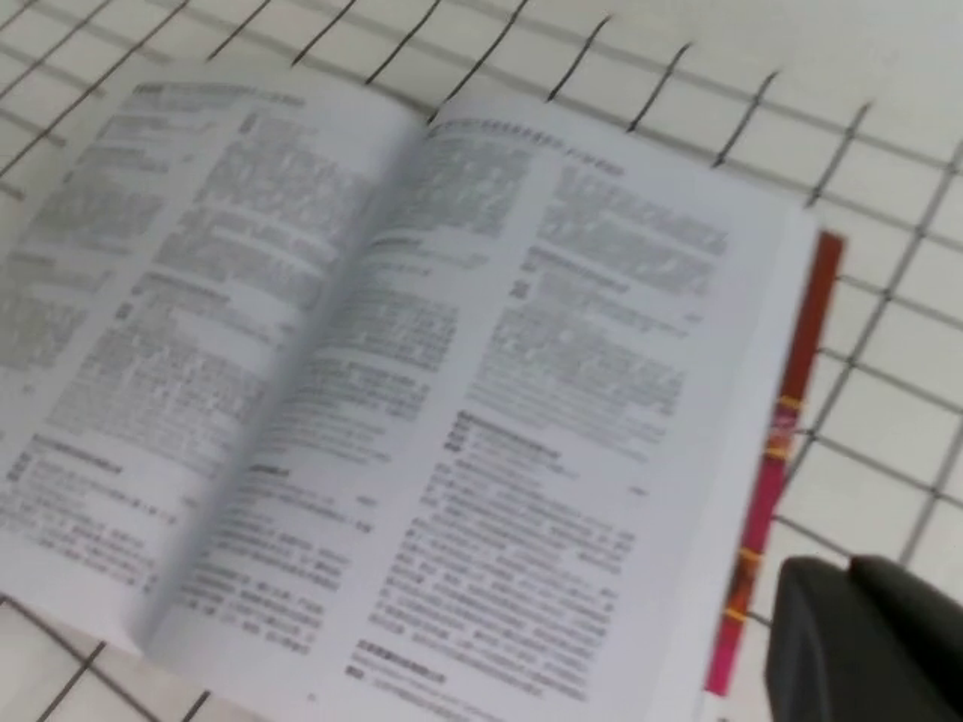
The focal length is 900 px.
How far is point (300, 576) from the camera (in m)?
0.371
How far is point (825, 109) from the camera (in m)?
0.479
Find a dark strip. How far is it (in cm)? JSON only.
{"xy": [577, 68], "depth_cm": 52.5}
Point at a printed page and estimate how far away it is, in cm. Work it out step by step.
Pixel: (479, 525)
Endpoints: (304, 368), (736, 540)
Size in the image = sqrt((736 - 304)^2 + (540 - 368)^2) = 465 px
Actual size: about 20.6 cm
Distance from the camera = focal length * actual size / size in the image = 900 * 20.6 / 465 = 39.9 cm
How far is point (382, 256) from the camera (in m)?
0.450
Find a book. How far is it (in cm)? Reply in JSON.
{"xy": [385, 405], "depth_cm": 40.5}
